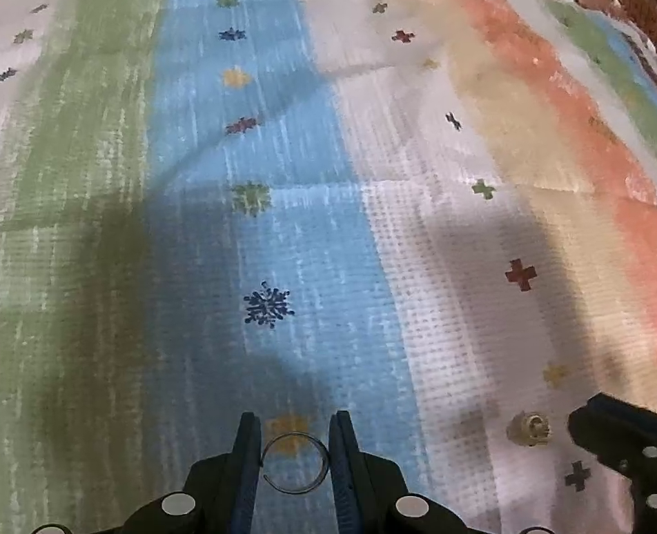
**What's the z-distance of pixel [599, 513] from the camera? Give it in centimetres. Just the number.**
17

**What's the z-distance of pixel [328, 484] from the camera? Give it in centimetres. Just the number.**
16

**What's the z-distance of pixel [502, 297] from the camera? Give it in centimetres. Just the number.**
22

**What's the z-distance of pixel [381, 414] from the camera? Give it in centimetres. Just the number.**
18

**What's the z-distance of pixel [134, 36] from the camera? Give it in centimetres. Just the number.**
28

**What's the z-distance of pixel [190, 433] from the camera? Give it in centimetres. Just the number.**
16

